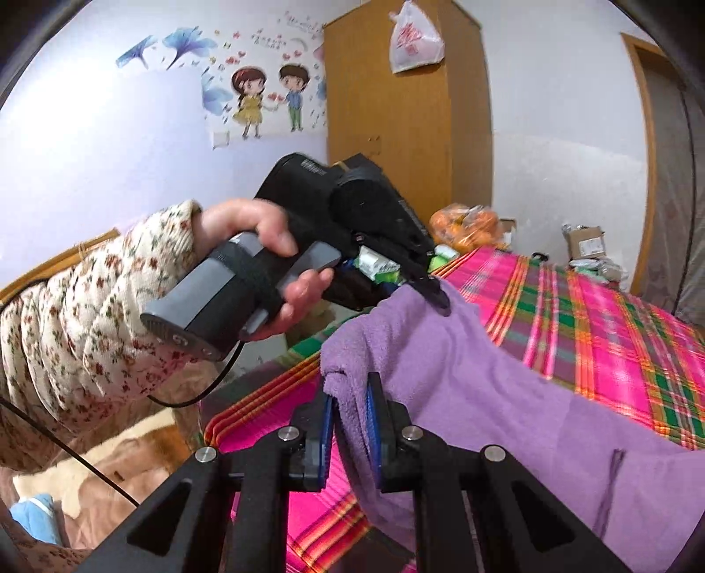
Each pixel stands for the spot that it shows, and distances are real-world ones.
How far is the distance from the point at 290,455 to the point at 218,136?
1457mm

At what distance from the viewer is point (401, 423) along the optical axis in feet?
0.274

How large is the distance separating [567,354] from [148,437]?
30.16 inches

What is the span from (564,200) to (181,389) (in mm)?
1821

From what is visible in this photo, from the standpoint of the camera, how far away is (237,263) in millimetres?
122

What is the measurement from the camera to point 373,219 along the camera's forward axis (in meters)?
0.175

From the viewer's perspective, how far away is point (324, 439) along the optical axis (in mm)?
76

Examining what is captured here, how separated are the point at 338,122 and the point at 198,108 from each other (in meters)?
0.782

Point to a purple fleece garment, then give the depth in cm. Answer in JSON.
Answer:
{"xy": [507, 397], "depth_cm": 19.7}

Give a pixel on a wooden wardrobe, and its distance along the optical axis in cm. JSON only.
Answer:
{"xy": [406, 132], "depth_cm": 101.6}

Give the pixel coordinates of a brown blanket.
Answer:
(110, 463)

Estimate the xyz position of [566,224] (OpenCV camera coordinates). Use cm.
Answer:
(115.0, -45.2, 104.2)

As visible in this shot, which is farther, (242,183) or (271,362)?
(242,183)

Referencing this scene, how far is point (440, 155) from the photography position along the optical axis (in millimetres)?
957

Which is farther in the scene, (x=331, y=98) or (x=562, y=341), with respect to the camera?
(x=331, y=98)

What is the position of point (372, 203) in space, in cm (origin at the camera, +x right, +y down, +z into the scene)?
(1.4, -6.9, 16.7)

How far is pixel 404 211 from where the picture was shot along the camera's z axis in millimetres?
173

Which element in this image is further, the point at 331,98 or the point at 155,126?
the point at 331,98

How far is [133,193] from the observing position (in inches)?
33.67

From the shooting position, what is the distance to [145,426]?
1.451 ft
